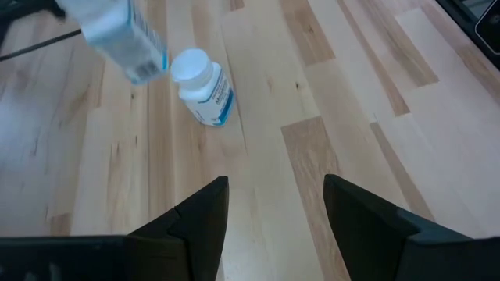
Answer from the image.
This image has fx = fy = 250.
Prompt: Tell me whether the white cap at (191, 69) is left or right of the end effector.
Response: left

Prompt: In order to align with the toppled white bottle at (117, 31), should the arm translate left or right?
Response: left

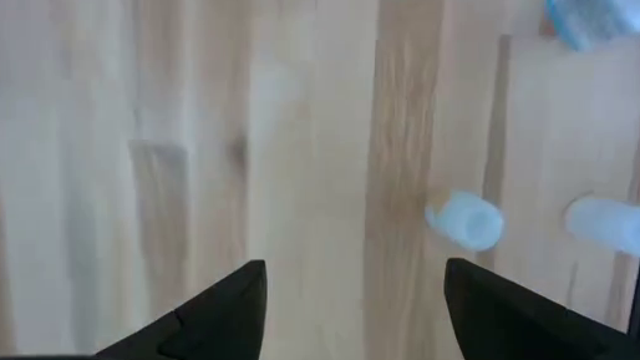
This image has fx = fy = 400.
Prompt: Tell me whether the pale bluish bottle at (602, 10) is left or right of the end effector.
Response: right

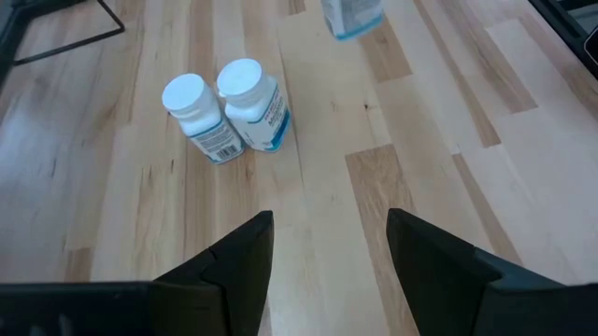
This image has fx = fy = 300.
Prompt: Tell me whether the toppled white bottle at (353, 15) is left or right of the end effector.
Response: right

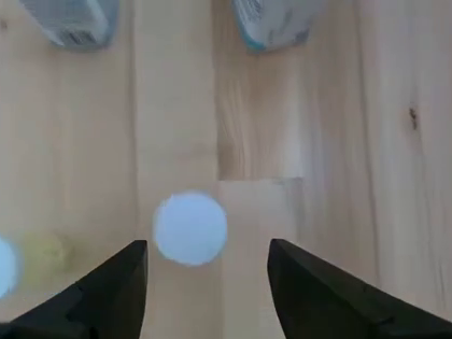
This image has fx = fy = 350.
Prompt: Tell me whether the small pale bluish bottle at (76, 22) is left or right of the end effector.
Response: left

